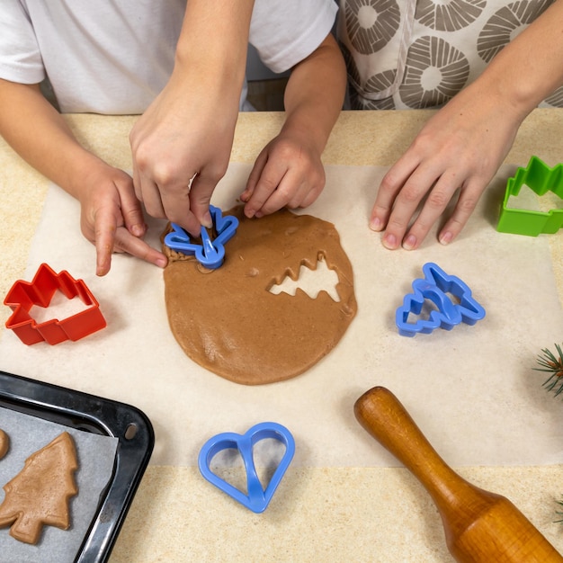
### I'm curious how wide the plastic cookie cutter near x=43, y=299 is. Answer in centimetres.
7.3 centimetres

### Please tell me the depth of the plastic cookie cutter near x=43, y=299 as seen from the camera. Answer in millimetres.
895 millimetres

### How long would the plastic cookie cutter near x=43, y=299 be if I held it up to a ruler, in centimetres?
10.5 centimetres

